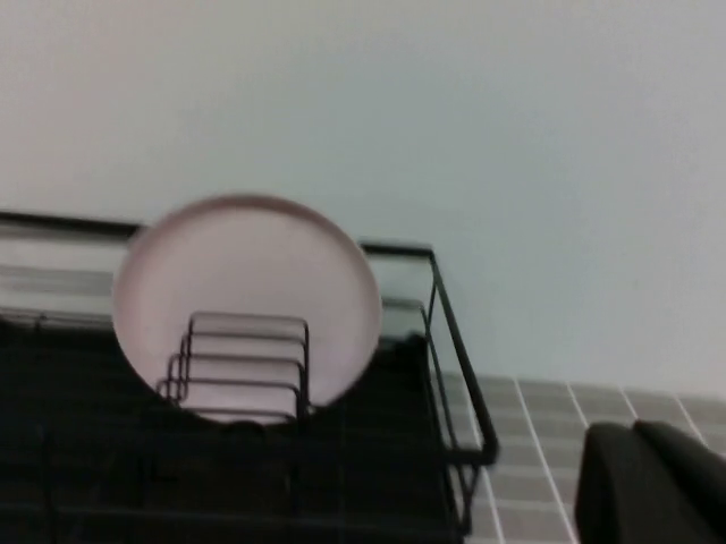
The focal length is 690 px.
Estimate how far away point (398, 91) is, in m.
0.510
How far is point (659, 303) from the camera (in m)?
0.584
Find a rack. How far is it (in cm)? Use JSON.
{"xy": [354, 435], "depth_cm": 46.5}
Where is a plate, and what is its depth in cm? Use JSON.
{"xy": [253, 266], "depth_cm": 48.1}
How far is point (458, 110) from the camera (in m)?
0.515
